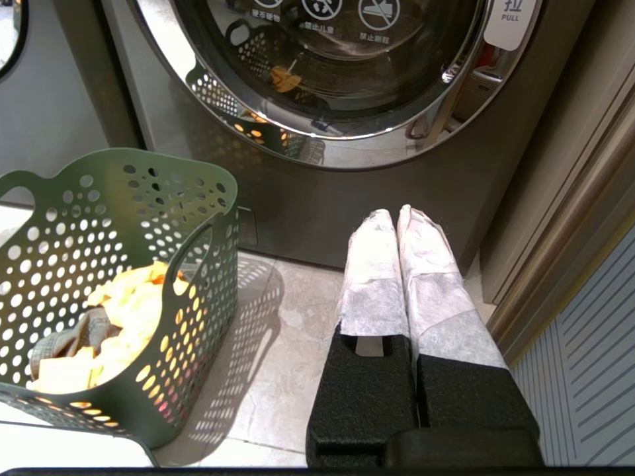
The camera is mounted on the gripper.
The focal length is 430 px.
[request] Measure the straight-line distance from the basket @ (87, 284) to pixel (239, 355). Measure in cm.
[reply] 28
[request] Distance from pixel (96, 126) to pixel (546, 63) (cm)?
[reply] 76
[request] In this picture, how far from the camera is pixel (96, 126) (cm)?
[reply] 82
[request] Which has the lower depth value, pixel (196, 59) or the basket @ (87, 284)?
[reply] pixel (196, 59)
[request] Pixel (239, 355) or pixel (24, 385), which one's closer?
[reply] pixel (24, 385)
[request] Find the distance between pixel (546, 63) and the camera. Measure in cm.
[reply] 53
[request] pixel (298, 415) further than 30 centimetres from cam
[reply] yes
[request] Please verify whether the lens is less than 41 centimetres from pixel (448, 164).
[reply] no
